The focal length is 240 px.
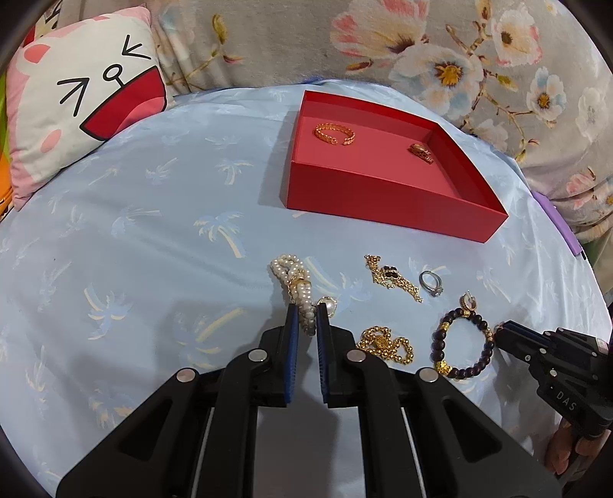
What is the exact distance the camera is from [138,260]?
143mm

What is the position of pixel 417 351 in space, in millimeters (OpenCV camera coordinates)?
(73, 68, 133)

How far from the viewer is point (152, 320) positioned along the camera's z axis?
118 mm

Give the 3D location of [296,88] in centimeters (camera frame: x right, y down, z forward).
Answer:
(-2.0, -31.8, 39.1)

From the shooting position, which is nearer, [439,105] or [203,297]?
[203,297]

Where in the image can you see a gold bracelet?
(334, 134)

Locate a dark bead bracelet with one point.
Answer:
(461, 344)

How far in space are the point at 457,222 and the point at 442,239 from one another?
24 mm

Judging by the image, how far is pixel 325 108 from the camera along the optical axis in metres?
0.34

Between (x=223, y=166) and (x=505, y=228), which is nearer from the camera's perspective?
(x=223, y=166)

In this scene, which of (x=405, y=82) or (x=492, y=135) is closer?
(x=405, y=82)

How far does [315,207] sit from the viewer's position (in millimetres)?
203

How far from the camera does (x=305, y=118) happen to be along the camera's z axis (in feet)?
1.12

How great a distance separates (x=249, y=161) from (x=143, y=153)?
0.16 m

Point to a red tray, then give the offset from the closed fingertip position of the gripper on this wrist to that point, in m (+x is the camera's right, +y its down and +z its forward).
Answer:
[382,195], offset (0.064, -0.080, 0.056)

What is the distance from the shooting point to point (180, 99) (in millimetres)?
370

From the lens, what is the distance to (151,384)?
0.308 feet

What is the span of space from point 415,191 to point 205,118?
314 mm

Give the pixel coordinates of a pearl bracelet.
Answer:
(292,278)

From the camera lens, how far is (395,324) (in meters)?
0.15

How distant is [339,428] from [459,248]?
0.678 ft
